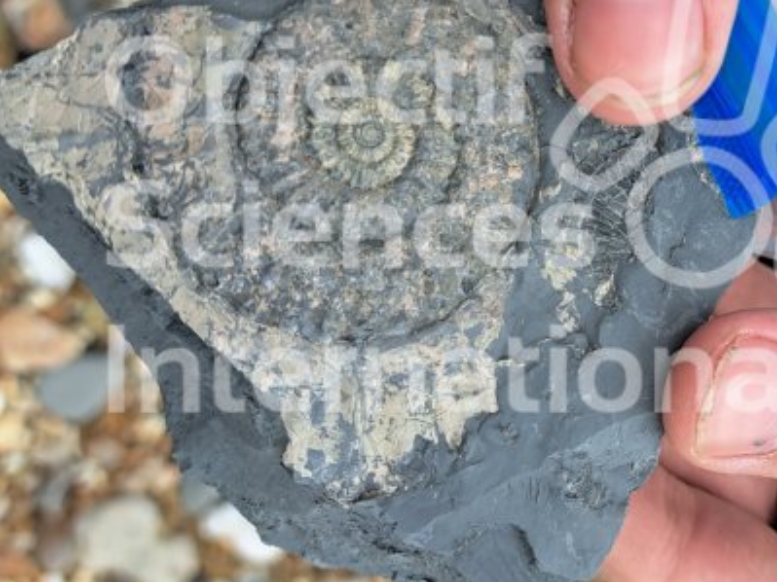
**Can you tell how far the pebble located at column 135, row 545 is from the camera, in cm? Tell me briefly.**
Maybe 88.6 cm.

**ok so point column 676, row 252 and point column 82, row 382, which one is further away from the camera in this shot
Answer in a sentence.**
It's point column 82, row 382.

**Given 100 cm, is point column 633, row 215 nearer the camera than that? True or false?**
true

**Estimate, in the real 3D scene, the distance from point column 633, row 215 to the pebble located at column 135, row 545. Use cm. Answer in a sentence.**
That's roughly 38.0 cm.

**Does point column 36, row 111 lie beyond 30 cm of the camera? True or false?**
true

